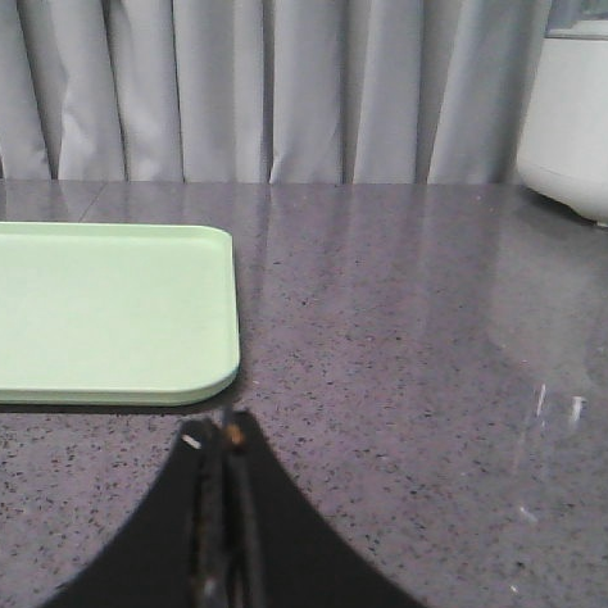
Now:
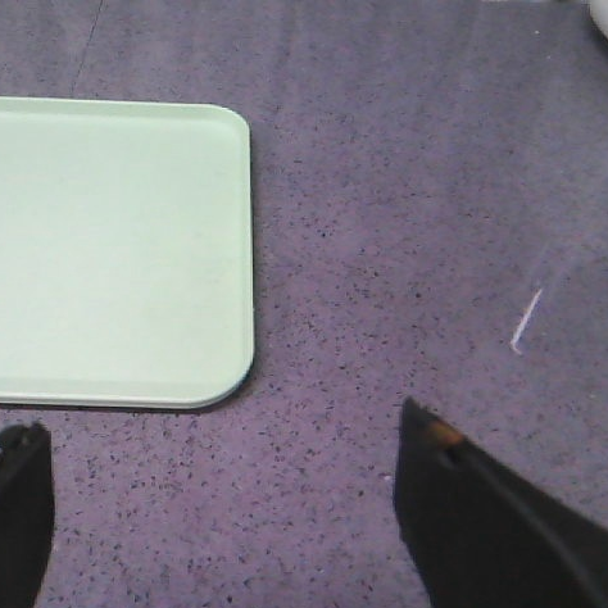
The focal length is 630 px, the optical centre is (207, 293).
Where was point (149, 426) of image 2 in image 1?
[133, 424]
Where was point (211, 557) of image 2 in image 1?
hidden
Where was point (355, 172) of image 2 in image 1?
[330, 269]
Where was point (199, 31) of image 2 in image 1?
[188, 198]
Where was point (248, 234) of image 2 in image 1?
[232, 297]
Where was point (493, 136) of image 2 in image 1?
[451, 249]
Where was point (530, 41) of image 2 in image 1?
[473, 202]
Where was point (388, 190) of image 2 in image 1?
[361, 278]
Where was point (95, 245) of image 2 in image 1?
[87, 307]
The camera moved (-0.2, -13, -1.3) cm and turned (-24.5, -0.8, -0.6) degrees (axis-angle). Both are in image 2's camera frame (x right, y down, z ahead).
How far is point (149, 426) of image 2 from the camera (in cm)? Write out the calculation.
Match in image 1: (133, 424)
Lens distortion: small
Without the rotation = (133, 424) rotated by (24.5, 0.8, 0.6) degrees = (142, 150)
Shift in y = 150 − 426 = -276 px
Pixels from centre = 150 − 293 = -143 px
Depth = (focal length × move down − pixels from centre × move ahead) ÷ shift = (630 × (-13) − (-143) × (-1.3)) ÷ (-276) = (-8190 − 185.9) ÷ (-276) = -8375.9 ÷ (-276) = 30.3 cm
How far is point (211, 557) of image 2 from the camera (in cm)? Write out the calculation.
Match in image 1: hidden, so can't triangulate
Depth by eye ≈ 26.1 cm
